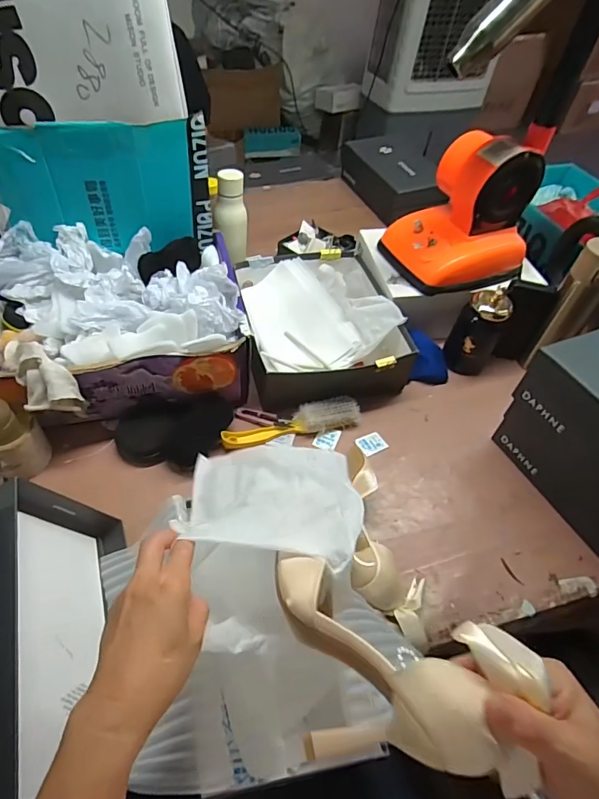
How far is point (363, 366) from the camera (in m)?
0.811
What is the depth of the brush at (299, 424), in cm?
76.3
